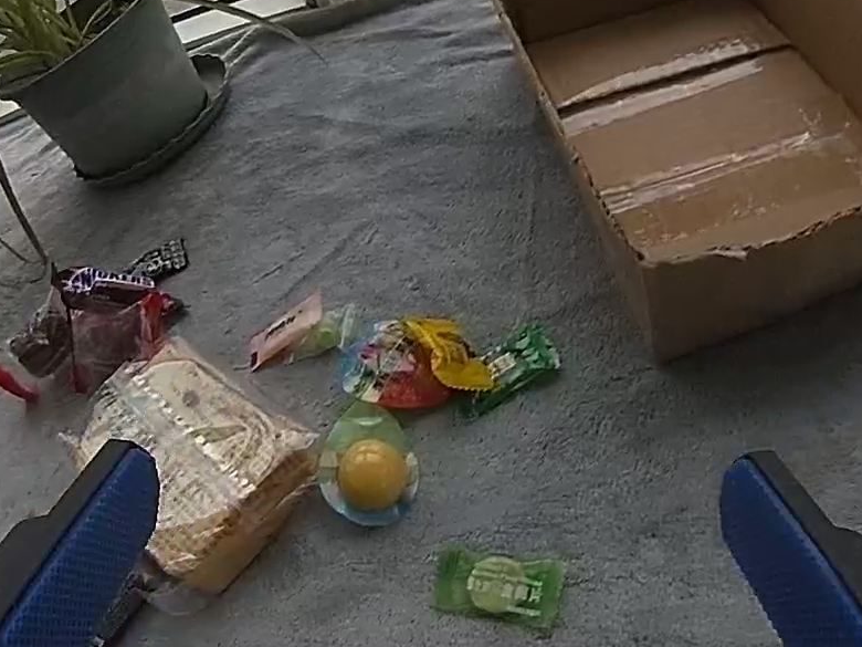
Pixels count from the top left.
quick one: in the image, would the yellow ball sweet at (371, 469) go down or up to get to the cardboard box at (764, 145)? Answer in JSON.
Answer:
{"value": "up"}
In terms of the image's left and right, which way does the yellow ball sweet at (371, 469) go to reach the cardboard box at (764, 145)? Answer in JSON.
Answer:
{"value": "right"}
Hey, quick question: would the yellow ball sweet at (371, 469) be narrow enough for the gripper if the fingers open to 6 centimeters? Answer in JSON.
Answer:
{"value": true}
